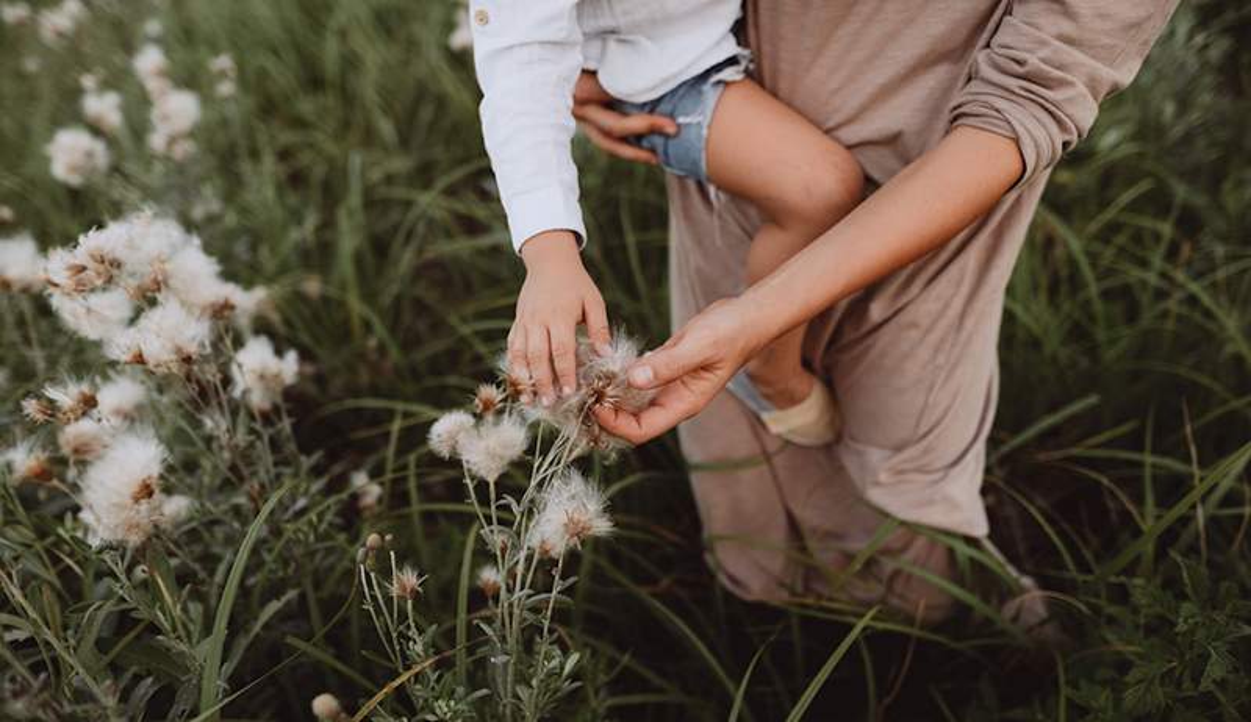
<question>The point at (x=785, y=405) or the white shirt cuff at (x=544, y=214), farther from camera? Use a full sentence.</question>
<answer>Between the point at (x=785, y=405) and the white shirt cuff at (x=544, y=214), the one lying at greater depth is the point at (x=785, y=405).</answer>
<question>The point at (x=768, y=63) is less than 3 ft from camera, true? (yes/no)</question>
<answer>No</answer>
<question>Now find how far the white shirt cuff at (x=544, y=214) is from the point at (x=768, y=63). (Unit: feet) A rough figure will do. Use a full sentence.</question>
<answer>The real-world distance between the point at (x=768, y=63) and the white shirt cuff at (x=544, y=214) is approximately 1 ft.</answer>
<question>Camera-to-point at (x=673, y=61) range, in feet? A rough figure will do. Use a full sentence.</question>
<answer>The estimated depth of the point at (x=673, y=61) from the camera is 4 ft.</answer>
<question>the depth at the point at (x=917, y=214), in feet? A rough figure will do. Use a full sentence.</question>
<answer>The camera is separated from the point at (x=917, y=214) by 4 ft.</answer>
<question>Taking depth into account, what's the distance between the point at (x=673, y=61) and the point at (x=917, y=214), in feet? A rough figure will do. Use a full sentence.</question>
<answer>The point at (x=917, y=214) lies at a distance from the point at (x=673, y=61) of about 1 ft.</answer>
